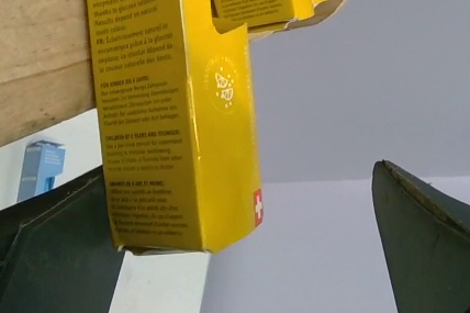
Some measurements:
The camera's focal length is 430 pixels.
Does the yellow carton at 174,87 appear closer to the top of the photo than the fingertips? yes
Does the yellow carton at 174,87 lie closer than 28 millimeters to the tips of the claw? no
